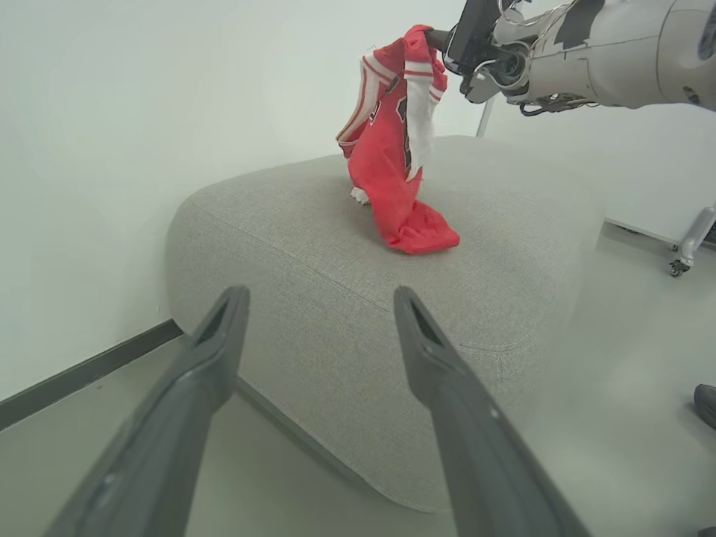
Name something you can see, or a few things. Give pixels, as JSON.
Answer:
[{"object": "seat", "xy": [511, 298]}]

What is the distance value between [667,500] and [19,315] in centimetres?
103.2

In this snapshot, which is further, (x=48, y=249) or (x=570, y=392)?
(x=570, y=392)

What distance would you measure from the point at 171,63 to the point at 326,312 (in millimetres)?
393

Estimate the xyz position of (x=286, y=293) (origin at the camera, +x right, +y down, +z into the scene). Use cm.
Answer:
(-8.6, 3.0, 42.6)

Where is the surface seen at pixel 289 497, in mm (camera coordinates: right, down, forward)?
(-95, 325, 487)

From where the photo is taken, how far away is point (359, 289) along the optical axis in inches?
16.19

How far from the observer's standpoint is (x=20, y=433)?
46.7cm

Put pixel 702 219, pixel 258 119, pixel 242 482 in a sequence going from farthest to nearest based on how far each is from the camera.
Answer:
pixel 702 219 → pixel 258 119 → pixel 242 482

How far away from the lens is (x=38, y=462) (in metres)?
0.44

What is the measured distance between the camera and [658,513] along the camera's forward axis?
56.9cm

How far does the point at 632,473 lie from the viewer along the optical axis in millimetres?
628

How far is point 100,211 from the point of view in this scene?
472 millimetres

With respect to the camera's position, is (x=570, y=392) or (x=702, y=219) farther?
(x=702, y=219)

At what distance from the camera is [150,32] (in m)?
0.42

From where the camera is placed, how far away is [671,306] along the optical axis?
1.23 m

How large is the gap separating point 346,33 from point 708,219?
1535 millimetres

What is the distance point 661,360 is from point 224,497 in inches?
41.88
